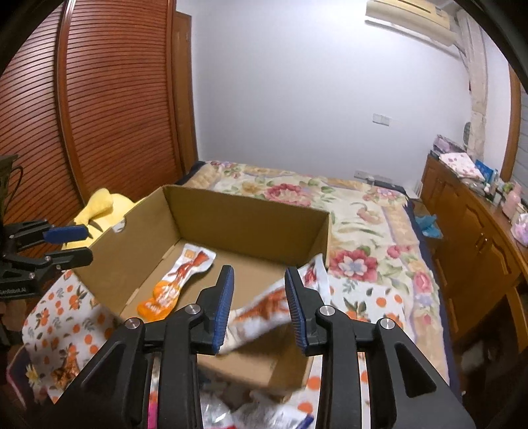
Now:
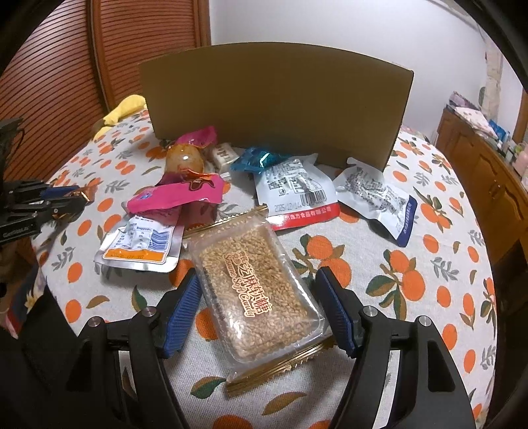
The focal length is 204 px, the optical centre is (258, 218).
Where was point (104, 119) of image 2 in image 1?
[74, 221]
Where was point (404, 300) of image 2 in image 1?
out of view
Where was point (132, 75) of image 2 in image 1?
[103, 159]
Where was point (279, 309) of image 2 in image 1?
out of view
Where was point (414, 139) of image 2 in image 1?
[370, 291]
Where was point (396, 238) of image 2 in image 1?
out of view
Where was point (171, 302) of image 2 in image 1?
on the gripper
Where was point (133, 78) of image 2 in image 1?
[104, 162]
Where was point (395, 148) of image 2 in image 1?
hidden
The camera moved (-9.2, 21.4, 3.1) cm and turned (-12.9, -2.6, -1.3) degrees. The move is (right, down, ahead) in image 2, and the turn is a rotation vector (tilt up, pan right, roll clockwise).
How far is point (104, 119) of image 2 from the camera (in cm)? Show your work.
In image 1: (74, 221)
Lens distortion: too large to triangulate
Depth by eye: about 46.7 cm
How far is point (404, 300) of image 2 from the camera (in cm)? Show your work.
In image 1: out of view, so can't triangulate
Depth by eye: about 10.4 cm
